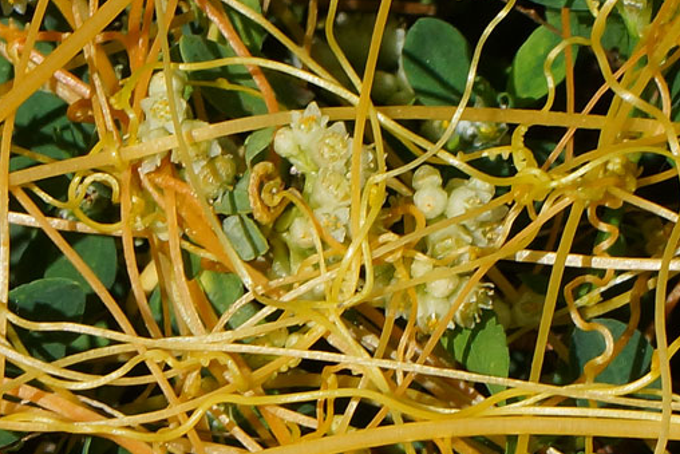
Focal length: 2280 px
### What is the real-world size of the white flower cluster at column 451, row 244 at its longest?
1.1 centimeters

### Compute the depth of the white flower cluster at column 451, row 244 in camera coordinates.
A: 2.3 centimeters B: 4.5 centimeters C: 8.8 centimeters D: 17.5 centimeters
D

